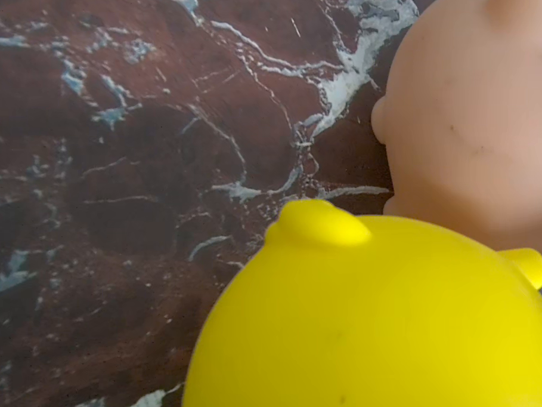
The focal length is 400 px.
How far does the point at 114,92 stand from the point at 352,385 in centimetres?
14.3

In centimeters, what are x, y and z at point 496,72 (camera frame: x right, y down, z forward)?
(7.8, -4.3, 13.1)

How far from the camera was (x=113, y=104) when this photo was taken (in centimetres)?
17.2

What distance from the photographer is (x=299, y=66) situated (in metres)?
0.203

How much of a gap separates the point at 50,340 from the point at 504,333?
0.141 metres

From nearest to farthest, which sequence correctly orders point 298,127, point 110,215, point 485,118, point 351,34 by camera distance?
point 485,118 → point 110,215 → point 298,127 → point 351,34

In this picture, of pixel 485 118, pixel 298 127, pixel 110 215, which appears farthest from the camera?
pixel 298 127

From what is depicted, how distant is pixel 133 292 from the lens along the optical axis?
0.159m

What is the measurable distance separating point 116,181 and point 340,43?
0.410 feet

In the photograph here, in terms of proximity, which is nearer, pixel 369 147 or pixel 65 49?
pixel 65 49

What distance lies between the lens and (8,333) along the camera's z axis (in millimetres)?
146

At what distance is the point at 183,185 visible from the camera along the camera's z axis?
0.174m

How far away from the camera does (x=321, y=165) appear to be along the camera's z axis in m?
0.197

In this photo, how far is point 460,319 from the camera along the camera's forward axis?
0.067 m

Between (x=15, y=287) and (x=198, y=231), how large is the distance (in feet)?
0.189

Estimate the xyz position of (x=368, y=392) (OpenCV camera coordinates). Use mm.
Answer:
(17, 31, 64)

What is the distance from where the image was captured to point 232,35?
0.637 feet

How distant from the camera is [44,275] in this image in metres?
0.152

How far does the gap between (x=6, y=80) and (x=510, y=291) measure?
0.167 meters

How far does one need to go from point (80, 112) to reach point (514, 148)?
15.4 centimetres

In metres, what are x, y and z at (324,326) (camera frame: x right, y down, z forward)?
(0.010, 0.021, 0.073)

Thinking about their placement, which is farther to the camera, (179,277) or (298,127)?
(298,127)

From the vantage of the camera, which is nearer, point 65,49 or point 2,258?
point 2,258
